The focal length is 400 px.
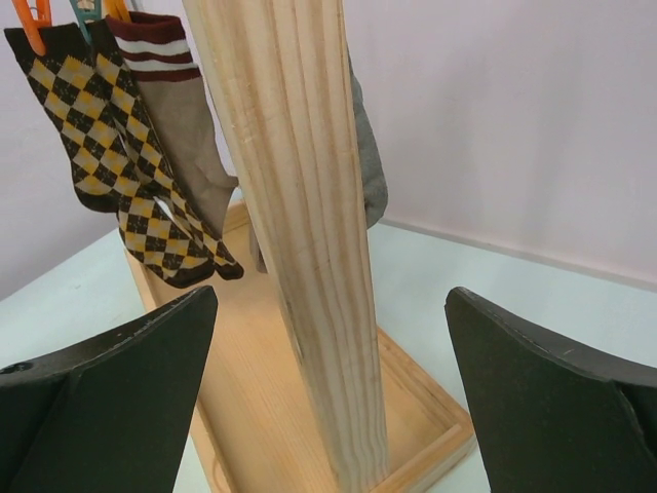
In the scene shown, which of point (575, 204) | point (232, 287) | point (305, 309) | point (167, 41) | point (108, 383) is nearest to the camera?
point (108, 383)

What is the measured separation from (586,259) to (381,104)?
386mm

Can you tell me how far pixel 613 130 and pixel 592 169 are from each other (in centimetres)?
5.4

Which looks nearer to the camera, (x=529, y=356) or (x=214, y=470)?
(x=529, y=356)

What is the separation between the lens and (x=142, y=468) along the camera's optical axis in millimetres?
94

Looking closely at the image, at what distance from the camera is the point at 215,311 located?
152 millimetres

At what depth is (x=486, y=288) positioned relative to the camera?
0.59 m

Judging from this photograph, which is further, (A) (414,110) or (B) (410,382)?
(A) (414,110)

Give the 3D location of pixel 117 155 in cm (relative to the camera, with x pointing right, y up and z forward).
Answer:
(-22.3, 9.7, 41.1)

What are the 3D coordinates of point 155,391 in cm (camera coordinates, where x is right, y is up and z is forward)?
(-4.5, -3.6, 10.1)

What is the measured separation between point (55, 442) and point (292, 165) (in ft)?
0.35

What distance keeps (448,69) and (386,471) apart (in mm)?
493

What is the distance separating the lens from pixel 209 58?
0.386 feet

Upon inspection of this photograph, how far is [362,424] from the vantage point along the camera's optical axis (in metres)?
0.28

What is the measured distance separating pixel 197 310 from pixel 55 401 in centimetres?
6.5

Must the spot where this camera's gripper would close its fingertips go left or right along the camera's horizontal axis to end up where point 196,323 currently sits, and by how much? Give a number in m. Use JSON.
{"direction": "left", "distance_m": 0.043}

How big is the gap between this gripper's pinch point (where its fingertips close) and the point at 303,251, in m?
0.03

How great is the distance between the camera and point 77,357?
0.08 m

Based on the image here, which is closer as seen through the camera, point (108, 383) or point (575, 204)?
point (108, 383)

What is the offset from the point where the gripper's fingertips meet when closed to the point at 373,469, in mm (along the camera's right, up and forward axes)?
(34, -164, 177)

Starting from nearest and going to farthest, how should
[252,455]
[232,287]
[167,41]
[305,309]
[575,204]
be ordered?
[305,309]
[167,41]
[252,455]
[575,204]
[232,287]

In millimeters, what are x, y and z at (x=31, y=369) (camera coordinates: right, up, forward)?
(-57, -23, 75)

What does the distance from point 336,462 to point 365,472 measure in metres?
0.05

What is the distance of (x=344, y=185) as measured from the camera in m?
0.17

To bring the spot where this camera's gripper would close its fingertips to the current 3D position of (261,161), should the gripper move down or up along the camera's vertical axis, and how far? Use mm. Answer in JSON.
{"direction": "up", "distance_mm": 47}

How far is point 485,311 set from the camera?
0.11m

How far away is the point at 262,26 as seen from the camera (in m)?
0.12
